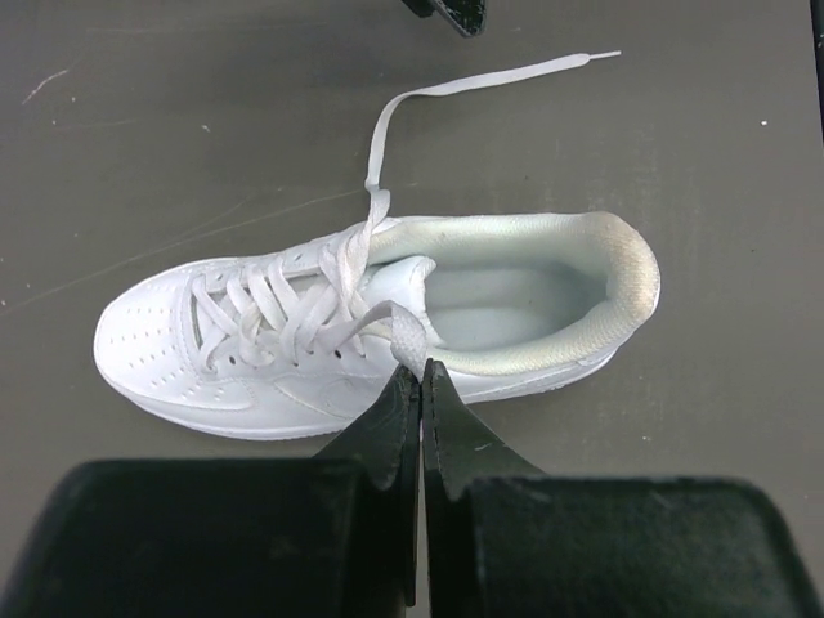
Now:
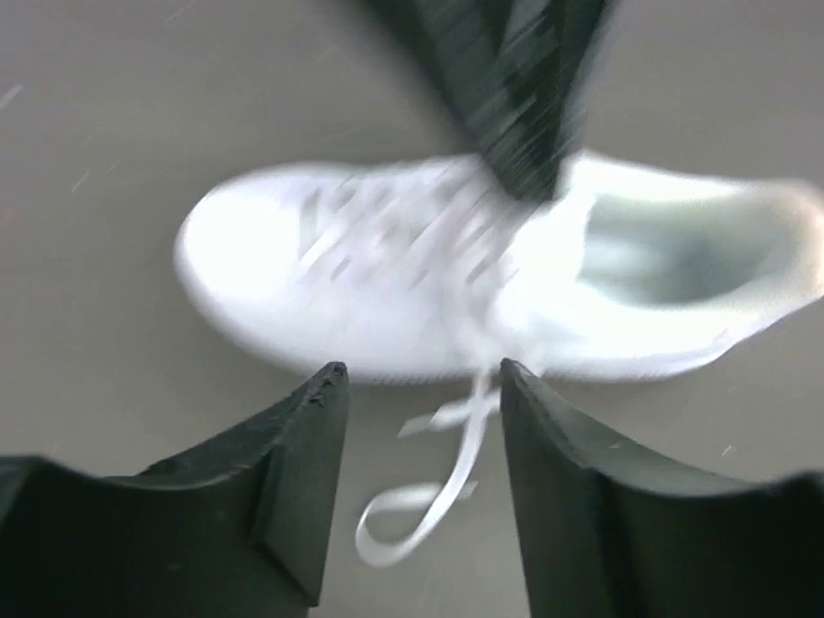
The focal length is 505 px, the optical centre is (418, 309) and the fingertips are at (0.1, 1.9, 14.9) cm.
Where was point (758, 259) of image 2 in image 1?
[601, 281]
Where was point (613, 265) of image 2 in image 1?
[491, 299]
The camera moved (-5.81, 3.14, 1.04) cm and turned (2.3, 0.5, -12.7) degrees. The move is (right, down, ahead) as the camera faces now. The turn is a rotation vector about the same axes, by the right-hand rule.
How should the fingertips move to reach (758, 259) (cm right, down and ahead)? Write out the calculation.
Match in image 1: (601, 281)
Lens distortion: small
Corrected for the turn = (601, 281) rotated by (-2.3, -0.5, 12.7) degrees = (596, 341)
Shift in x = 596 - 758 = -162 px
Pixels from centre = 596 - 418 = 178 px
Depth = (focal length * move right - pixels from centre * move ahead) / shift = (505 * (-5.81) - 178 * 1.04) / (-162) = (-2934.05 - 185.12) / (-162) = -3119.17 / (-162) = 19.3 cm
Right of the camera: about 13.2 cm
Down from the camera: about -2.0 cm
From the fingertips = (right, down, depth) - fingertips = (13.2, -2.0, 19.3) - (0.1, 1.9, 14.9) = (13.1, -3.9, 4.4) cm
If I closed now, would that point be between the fingertips? no
